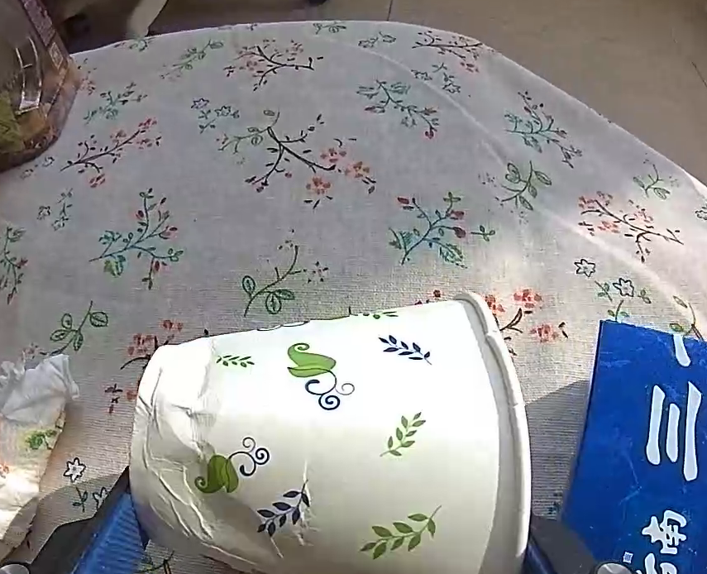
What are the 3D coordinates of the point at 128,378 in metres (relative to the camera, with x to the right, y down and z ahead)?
(-0.085, 0.033, 0.177)

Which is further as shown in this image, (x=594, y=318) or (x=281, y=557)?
(x=594, y=318)

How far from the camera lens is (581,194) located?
0.234 meters

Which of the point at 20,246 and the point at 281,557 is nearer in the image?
the point at 281,557

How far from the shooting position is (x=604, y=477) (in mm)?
109

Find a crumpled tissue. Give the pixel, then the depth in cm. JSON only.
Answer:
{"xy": [2, 466], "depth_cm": 13.6}

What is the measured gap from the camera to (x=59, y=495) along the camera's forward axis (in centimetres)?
15.3

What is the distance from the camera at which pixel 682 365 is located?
123 mm

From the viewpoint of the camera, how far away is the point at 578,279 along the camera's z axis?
191mm

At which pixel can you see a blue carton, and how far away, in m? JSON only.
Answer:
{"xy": [672, 456], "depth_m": 0.108}

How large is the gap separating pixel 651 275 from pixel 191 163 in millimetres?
217

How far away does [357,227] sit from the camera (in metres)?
0.207

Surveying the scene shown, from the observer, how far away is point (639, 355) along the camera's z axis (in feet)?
0.414

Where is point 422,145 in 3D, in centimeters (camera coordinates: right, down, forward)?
(3.3, -6.7, 23.3)

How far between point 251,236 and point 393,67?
13.7 cm

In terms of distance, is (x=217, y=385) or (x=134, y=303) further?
(x=134, y=303)

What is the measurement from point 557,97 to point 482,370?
0.805 feet

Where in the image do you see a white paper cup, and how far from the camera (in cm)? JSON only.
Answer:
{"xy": [334, 456], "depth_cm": 8.8}

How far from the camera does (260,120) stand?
251mm

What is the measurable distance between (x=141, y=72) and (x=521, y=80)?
23.7 cm
